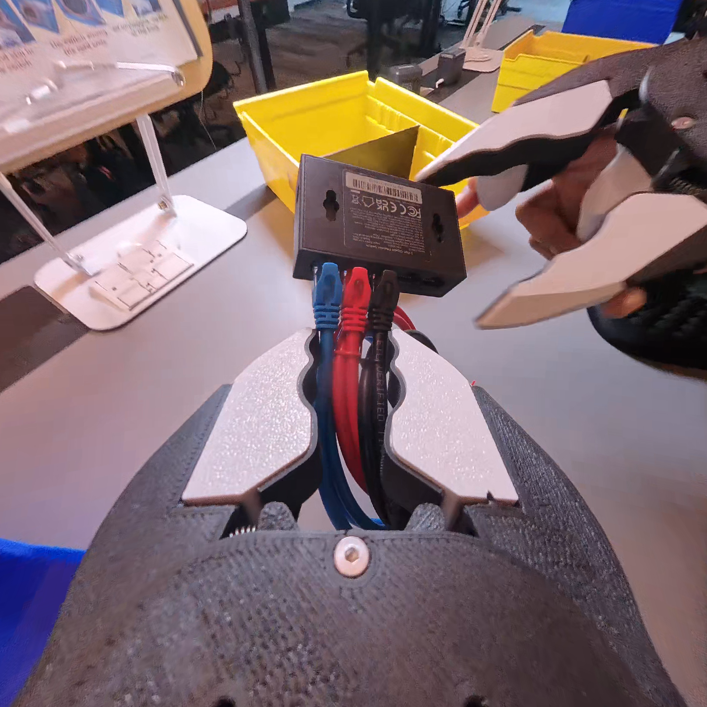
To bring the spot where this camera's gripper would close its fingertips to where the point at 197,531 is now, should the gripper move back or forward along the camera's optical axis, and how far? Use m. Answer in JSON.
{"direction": "back", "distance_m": 0.088}

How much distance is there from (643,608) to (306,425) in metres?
0.267

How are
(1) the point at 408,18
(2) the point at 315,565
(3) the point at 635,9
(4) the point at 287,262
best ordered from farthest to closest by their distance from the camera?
(1) the point at 408,18 > (3) the point at 635,9 > (4) the point at 287,262 > (2) the point at 315,565

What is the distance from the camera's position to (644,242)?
0.120 m

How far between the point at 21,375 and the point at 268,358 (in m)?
0.351

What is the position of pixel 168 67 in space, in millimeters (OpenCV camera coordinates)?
(-171, -264, 274)

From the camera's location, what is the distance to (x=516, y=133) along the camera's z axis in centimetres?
14.7

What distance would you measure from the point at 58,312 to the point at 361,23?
5418 mm

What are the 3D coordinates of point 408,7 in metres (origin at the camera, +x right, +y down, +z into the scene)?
(0.512, -3.190, 2.738)

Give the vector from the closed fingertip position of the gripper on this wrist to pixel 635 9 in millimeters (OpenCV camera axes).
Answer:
(754, -911, 648)

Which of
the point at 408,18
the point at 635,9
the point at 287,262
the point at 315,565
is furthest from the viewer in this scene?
the point at 408,18

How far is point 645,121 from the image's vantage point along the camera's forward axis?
13.1cm

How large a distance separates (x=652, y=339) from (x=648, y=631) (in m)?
0.232

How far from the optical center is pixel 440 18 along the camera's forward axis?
3.776 m

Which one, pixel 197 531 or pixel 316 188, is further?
pixel 316 188

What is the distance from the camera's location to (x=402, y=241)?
14.0cm

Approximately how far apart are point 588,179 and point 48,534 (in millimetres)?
432

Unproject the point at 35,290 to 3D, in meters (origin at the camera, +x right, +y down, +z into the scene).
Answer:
(-0.381, -0.075, 0.355)

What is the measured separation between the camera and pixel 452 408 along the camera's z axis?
0.281 ft

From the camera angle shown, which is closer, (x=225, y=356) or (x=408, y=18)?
(x=225, y=356)

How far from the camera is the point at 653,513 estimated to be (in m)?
0.217

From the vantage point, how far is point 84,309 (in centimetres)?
33.2

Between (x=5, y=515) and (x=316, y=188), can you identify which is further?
(x=5, y=515)

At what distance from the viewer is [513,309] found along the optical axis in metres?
0.134

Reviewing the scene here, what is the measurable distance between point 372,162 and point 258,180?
0.198 metres

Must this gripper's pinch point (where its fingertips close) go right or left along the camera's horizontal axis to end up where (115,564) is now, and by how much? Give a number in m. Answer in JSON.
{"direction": "left", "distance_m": 0.041}

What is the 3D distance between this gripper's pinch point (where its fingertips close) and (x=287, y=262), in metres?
0.268
